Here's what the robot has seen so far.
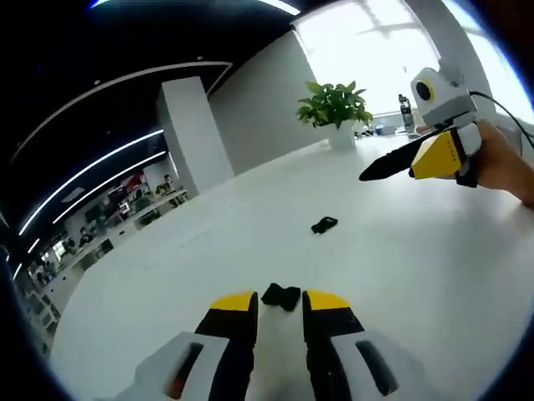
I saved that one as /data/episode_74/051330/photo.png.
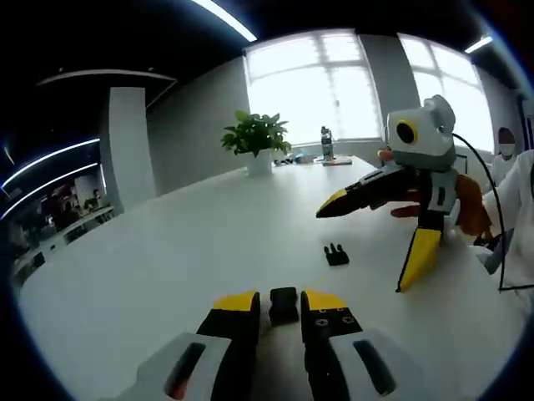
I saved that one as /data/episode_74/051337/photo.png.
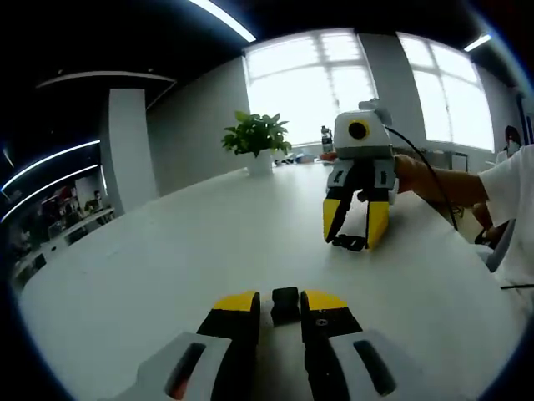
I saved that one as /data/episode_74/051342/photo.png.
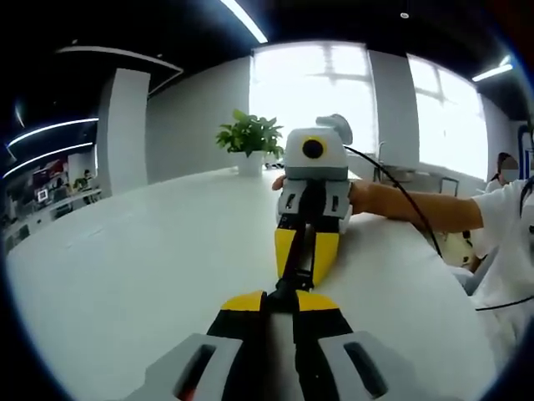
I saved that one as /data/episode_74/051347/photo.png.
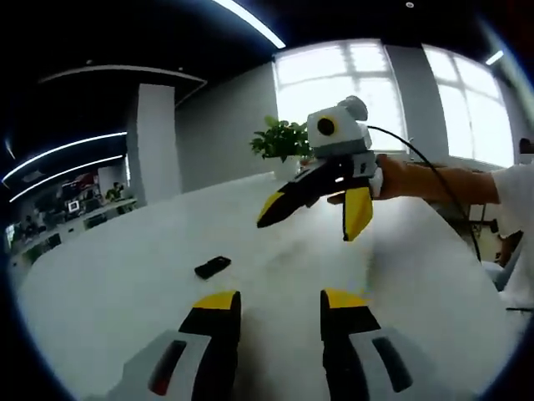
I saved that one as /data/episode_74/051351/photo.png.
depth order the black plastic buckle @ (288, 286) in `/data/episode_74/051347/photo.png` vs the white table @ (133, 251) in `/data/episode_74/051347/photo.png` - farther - The white table.
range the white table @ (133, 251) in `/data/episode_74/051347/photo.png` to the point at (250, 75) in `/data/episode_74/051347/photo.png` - 258.5 centimeters.
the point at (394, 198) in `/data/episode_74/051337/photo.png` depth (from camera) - 17.6 centimeters.
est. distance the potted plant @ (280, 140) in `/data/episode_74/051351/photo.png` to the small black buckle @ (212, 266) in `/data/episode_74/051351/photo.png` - 83.3 centimeters.
